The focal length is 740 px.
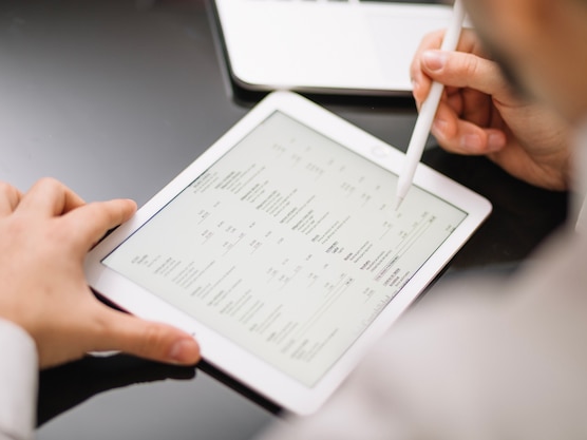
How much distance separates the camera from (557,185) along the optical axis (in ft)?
2.26

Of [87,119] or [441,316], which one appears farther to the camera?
[87,119]

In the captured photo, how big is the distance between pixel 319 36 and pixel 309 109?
107 mm

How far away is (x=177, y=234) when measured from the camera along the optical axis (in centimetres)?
61

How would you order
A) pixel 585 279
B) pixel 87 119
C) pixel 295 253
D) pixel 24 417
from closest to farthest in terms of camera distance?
1. pixel 585 279
2. pixel 24 417
3. pixel 295 253
4. pixel 87 119

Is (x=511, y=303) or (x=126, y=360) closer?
(x=511, y=303)

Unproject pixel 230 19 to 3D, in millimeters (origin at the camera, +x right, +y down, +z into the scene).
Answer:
(-66, -210, 775)

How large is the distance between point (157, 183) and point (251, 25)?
21 centimetres

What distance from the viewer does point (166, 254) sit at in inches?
23.3

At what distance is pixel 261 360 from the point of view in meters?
0.54

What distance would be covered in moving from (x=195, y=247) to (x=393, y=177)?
0.19 meters

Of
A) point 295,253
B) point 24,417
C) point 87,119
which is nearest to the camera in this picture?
point 24,417

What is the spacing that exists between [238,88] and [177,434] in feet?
1.15

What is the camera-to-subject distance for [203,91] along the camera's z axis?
2.43ft

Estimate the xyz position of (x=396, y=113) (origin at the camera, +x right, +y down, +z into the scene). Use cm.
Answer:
(10, -11, 74)

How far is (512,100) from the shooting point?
0.68 m

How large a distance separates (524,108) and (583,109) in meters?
0.31

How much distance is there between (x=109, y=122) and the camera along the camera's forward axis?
2.33ft

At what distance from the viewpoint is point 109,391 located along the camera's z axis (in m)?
0.54

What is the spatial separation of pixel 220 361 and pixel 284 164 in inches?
7.9

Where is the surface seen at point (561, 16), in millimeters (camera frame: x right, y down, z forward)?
(126, -96, 347)

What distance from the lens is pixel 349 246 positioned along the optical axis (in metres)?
0.61

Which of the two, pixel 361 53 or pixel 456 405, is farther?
pixel 361 53
